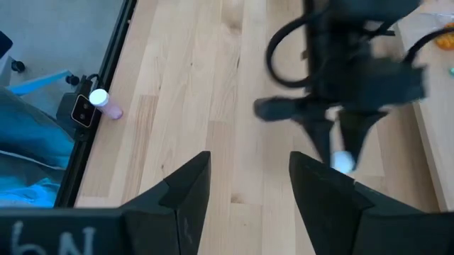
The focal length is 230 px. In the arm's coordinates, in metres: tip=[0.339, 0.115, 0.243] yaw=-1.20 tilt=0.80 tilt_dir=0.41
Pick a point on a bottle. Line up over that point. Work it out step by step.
Bottle: pixel (109, 108)
Going straight down, the gripper lands at: (237, 209)
Gap right in the image ≈ -0.200 m
Gap up in the image ≈ 0.145 m
Image right, in the arm's axes = (cos(yaw), sin(yaw)) = (cos(-1.20), sin(-1.20)) = (0.362, -0.932)
Image up, in the arm's axes = (-sin(yaw), cos(yaw)) = (0.932, 0.362)
Move = gap right · image right + gap up · image up = -0.200 · (0.362, -0.932) + 0.145 · (0.932, 0.362) = (0.063, 0.239) m
Goal = tip + move = (0.339, 0.115) + (0.063, 0.239) = (0.402, 0.354) m
Distance to move = √(0.063² + 0.239²) = 0.247 m
Lined up to begin with (within 0.02 m)? 0.247 ≥ 0.02, so no
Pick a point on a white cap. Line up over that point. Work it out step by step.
White cap: pixel (98, 95)
Going straight down, the gripper lands at: (237, 209)
Gap right in the image ≈ -0.207 m
Gap up in the image ≈ 0.152 m
Image right, in the arm's axes = (cos(yaw), sin(yaw)) = (cos(-1.20), sin(-1.20)) = (0.362, -0.932)
Image up, in the arm's axes = (-sin(yaw), cos(yaw)) = (0.932, 0.362)
Move = gap right · image right + gap up · image up = -0.207 · (0.362, -0.932) + 0.152 · (0.932, 0.362) = (0.067, 0.248) m
Goal = tip + move = (0.339, 0.115) + (0.067, 0.248) = (0.406, 0.363) m
Distance to move = √(0.067² + 0.248²) = 0.257 m
Lined up to begin with (within 0.02 m)? 0.257 ≥ 0.02, so no
